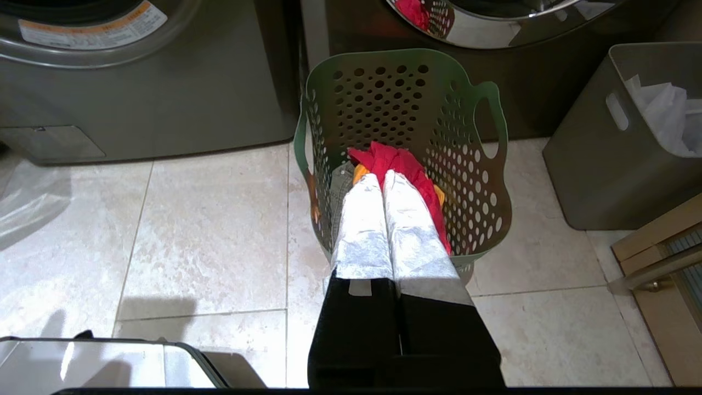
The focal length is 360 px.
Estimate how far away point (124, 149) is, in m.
0.814
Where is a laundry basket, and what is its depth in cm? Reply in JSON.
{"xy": [396, 97], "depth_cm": 71.1}
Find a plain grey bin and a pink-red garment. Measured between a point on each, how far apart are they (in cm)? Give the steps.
Plain grey bin: pixel (620, 179), depth ≈ 62.3 cm
Pink-red garment: pixel (384, 158), depth ≈ 68.7 cm
Gap in the image plane ≈ 41.8 cm
Depth gap = 68.7 − 62.3 = 6.4 cm
Straight-line distance = √(gap in the image plane² + depth gap²) = √(41.8² + 6.4²) = 42.3 cm
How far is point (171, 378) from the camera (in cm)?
42.1
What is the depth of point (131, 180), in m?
0.845
